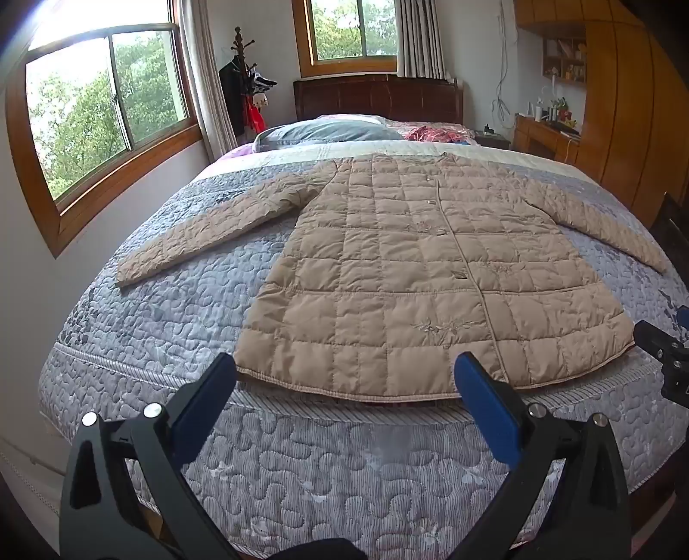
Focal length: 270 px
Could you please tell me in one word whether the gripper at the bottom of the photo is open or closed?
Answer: Open
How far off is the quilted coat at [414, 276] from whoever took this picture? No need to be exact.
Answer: That's 11 inches.
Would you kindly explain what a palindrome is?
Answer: A palindrome is a word or phrase that reads the same forwards and backwards, such as "level".
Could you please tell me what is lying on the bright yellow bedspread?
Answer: The bedspread is grayish blue, not yellow; a tan quilted coat lies on it.
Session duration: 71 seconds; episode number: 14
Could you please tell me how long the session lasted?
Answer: 71 seconds
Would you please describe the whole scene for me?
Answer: This is a bedroom with a large bed, a dark headboard and wood-framed windows showing green trees outside. Clothing is laid out on the bed, and wooden cabinets stand along the right side. Black robot gripper parts with blue pads reach in from the bottom edge.
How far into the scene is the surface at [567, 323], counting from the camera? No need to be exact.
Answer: Estimated at 8 inches.
